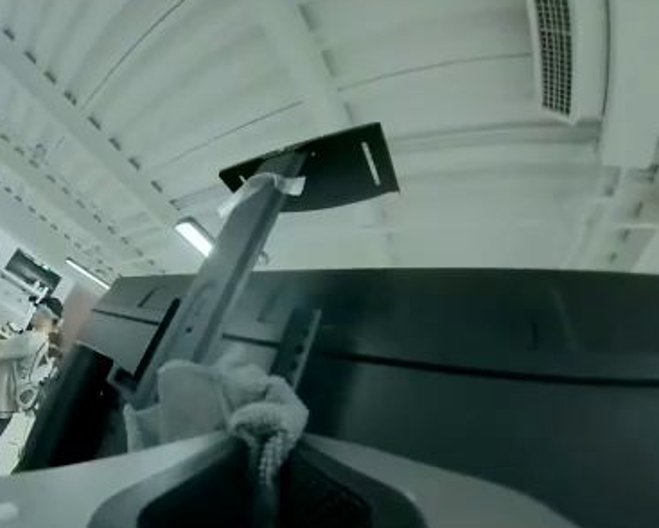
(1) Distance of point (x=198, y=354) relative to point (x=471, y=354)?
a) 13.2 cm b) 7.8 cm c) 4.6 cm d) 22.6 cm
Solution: d
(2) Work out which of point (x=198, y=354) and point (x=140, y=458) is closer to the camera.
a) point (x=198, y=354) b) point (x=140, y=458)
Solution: b
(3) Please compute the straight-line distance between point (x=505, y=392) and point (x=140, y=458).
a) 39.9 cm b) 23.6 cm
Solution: b
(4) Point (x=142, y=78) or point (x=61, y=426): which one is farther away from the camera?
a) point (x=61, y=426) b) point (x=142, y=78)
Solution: b
